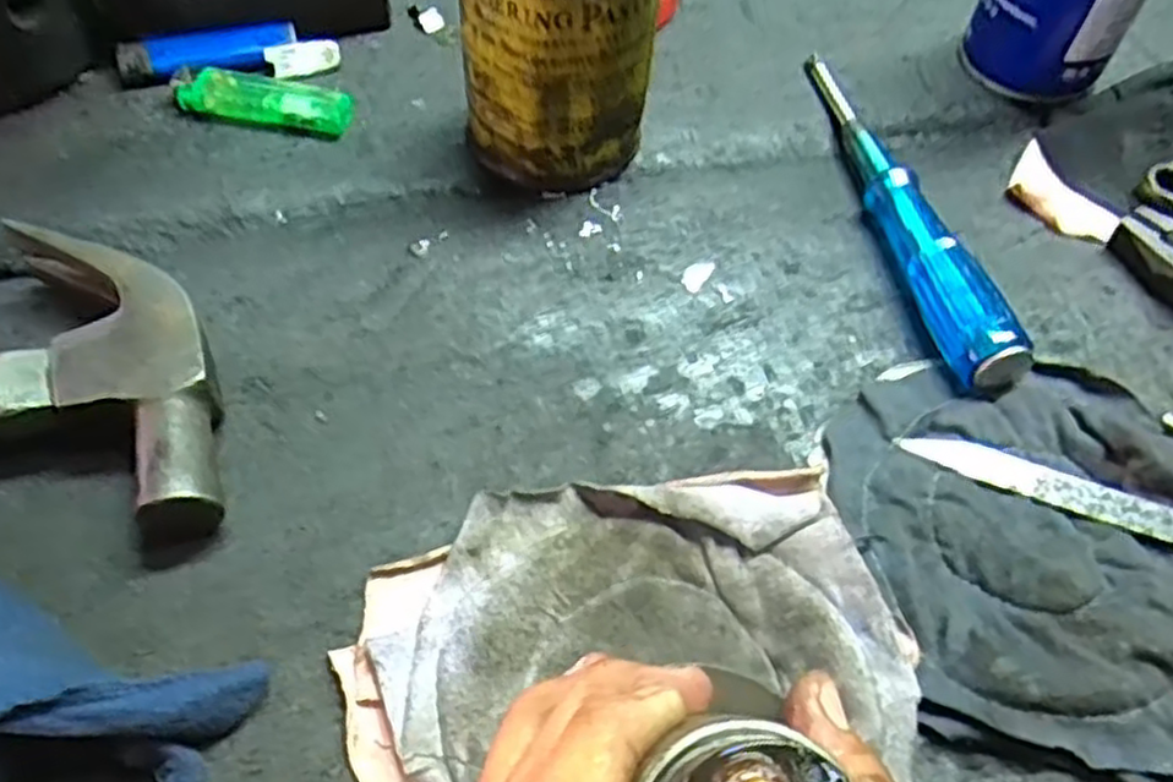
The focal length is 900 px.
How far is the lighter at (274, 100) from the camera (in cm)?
39.7
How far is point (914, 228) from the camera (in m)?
0.356
